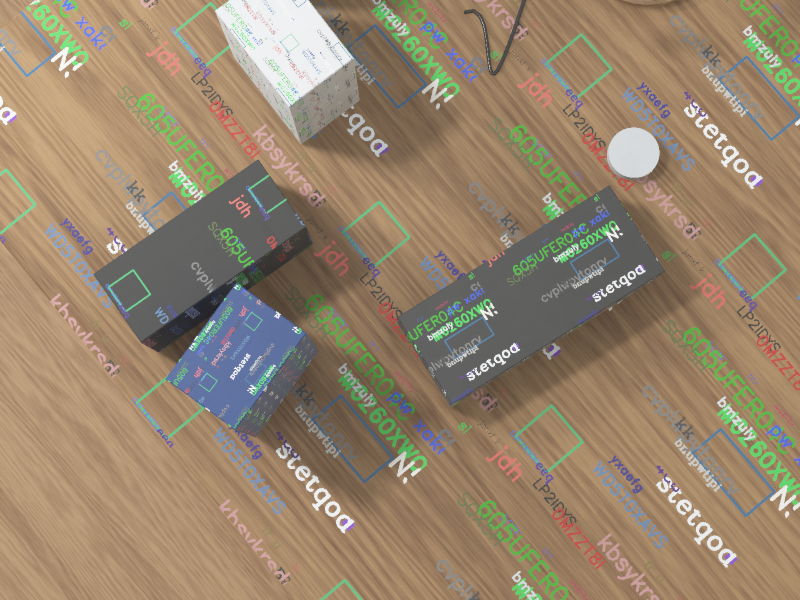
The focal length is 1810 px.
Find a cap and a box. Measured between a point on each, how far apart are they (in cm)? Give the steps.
Cap: at (633, 153), depth ≈ 150.8 cm
Box: at (530, 296), depth ≈ 145.6 cm
Gap across the image ≈ 14.9 cm
Depth gap = 150.8 − 145.6 = 5.2 cm
Straight-line distance = √(gap across the image² + depth gap²) = √(14.9² + 5.2²) = 15.8 cm
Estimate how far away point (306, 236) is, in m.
1.458
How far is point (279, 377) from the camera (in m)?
1.363
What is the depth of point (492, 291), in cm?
145.6
